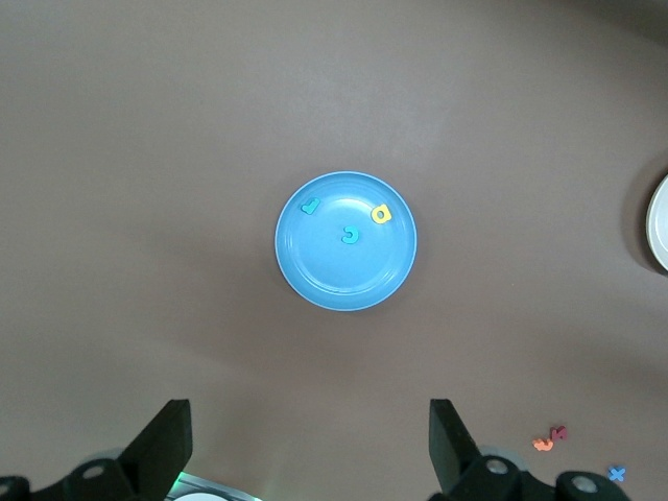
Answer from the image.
<question>Figure out whether the blue plate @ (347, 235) lies left or right of the hand. Tell me briefly.</question>
<answer>My answer: right.</answer>
<question>What's the remaining forward stroke to the blue plate, in meters? Tell me briefly.</question>
<answer>Roughly 0.425 metres.</answer>
